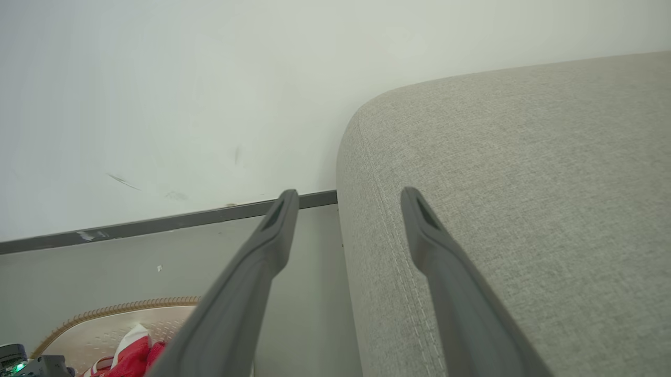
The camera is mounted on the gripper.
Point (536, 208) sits 15.9 centimeters from the camera.
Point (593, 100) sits 22.2 centimeters from the camera.
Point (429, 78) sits 44.7 centimeters from the camera.
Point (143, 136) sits 47.3 centimeters from the camera.
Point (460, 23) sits 38.8 centimeters from the camera.
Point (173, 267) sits 57.9 centimeters from the camera.
